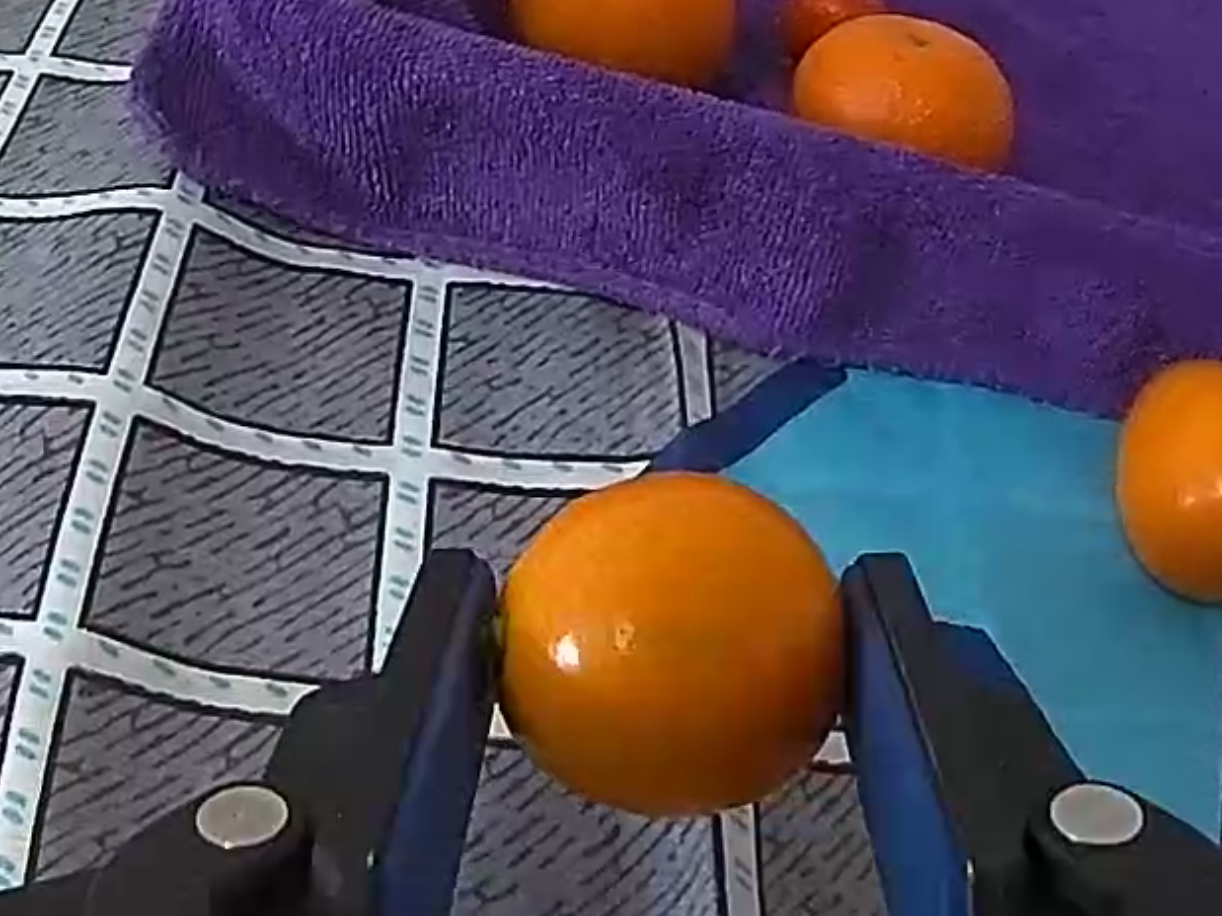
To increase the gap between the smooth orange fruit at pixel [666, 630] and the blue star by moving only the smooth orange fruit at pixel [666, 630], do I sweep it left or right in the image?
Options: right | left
left
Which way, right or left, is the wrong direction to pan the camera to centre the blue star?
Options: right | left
left
